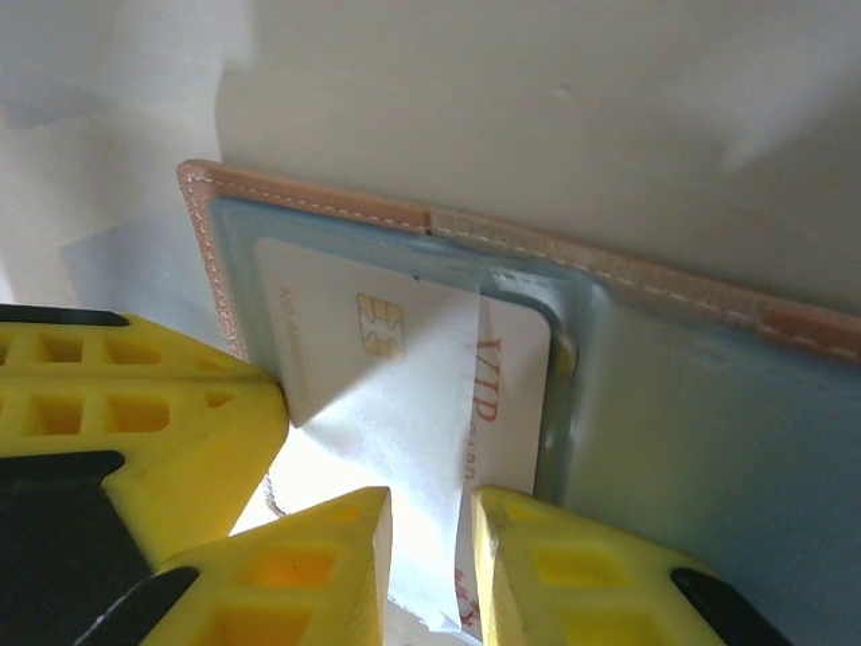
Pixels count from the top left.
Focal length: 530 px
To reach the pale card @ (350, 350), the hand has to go left.
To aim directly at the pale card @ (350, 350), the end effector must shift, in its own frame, up.
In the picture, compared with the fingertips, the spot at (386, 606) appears lower.
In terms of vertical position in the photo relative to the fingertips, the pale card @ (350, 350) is further up.
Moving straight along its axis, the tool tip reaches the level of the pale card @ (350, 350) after 1.3 cm.
